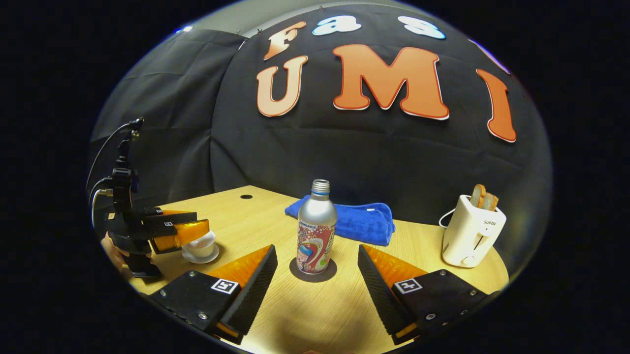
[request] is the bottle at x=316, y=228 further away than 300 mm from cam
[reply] No.
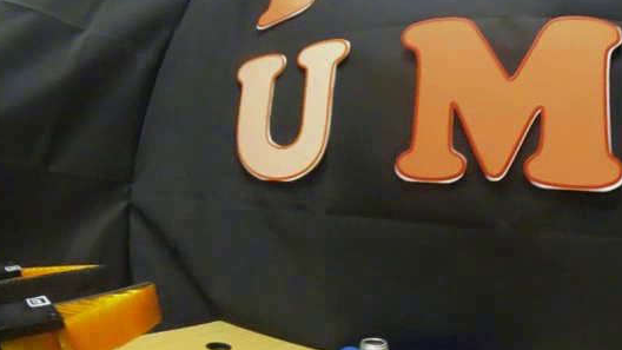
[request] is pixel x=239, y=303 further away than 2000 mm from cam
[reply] No.
